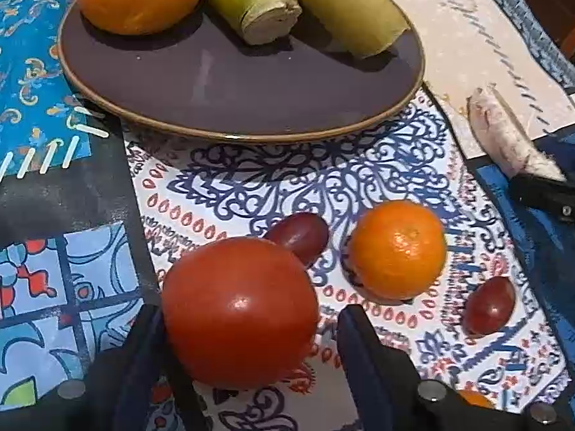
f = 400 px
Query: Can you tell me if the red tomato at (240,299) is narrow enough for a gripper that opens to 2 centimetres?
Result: Nope.
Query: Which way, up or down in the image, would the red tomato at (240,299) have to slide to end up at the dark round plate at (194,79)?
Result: Up.
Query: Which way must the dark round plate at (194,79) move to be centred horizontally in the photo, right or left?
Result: Right.
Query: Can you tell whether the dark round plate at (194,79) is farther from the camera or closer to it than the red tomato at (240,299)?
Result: Farther.
